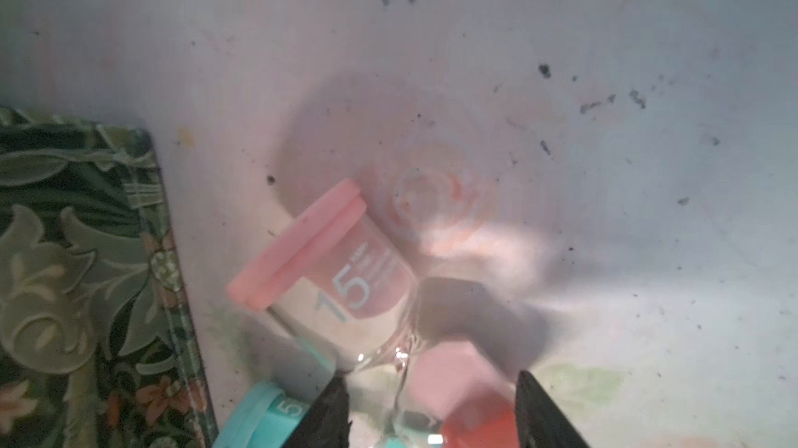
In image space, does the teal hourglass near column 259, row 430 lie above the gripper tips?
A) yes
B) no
B) no
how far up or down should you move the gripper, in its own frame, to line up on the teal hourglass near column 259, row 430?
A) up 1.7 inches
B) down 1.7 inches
B) down 1.7 inches
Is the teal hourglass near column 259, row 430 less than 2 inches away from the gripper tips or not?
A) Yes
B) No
B) No
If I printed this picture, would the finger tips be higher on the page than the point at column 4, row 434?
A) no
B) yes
B) yes
